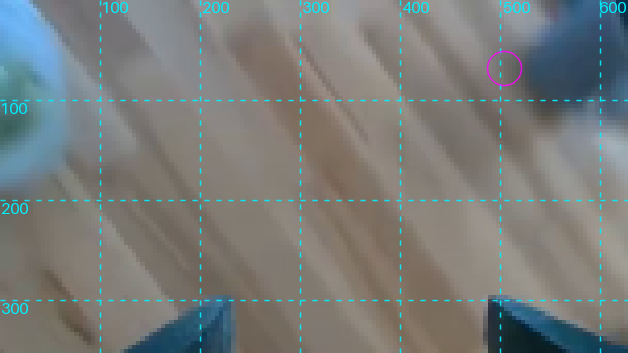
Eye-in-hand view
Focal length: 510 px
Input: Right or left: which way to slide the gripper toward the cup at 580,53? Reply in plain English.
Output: Right!
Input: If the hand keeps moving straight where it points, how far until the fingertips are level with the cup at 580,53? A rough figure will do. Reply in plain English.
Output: The cup at 580,53: 280 millimetres.
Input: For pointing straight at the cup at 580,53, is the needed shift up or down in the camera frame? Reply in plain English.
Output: Camera frame says up.
